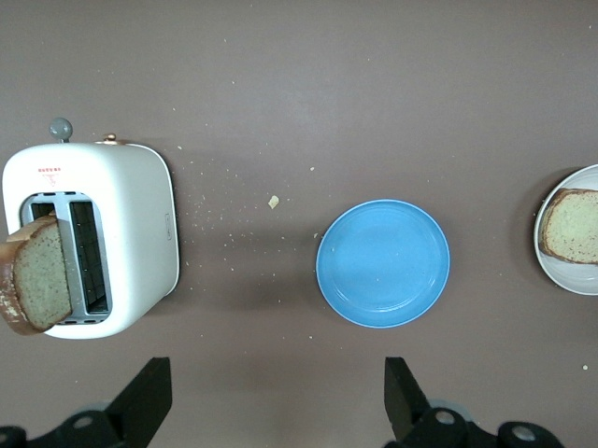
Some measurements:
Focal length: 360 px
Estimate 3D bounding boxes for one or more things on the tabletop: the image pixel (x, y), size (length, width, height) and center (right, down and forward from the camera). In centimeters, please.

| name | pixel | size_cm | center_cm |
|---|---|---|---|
| blue plate | [382, 263] | [19.3, 19.3, 1.7] | [12.6, 6.2, 55.1] |

